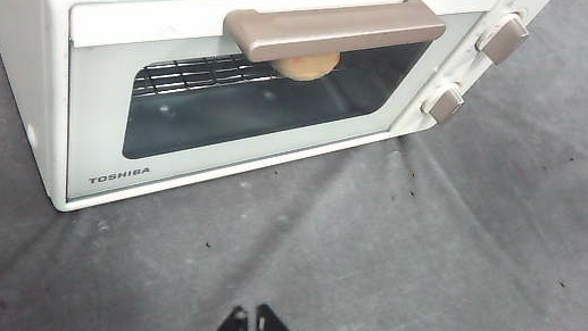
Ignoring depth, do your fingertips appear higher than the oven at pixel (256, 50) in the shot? no
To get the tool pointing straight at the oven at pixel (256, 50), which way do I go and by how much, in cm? right 0.2 cm, up 5.1 cm
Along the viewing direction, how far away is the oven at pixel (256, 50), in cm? approx. 24.8 cm
